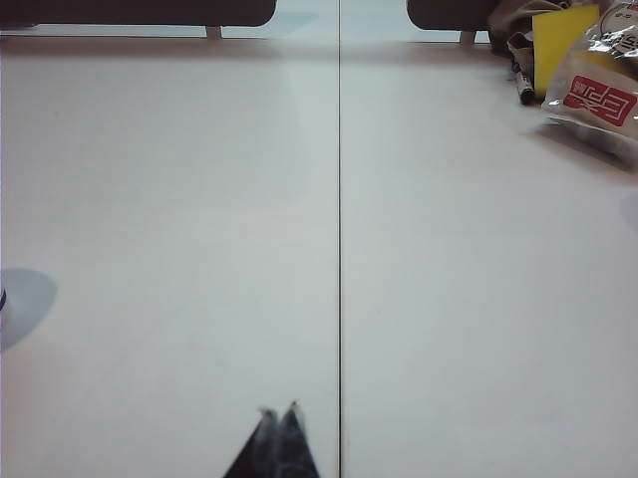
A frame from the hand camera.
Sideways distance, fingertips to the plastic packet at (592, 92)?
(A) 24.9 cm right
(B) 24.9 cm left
A
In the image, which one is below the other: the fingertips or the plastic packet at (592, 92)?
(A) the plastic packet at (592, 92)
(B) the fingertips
B
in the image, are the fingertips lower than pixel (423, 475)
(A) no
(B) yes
A
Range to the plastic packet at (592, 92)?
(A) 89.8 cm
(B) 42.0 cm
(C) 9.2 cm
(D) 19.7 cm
B
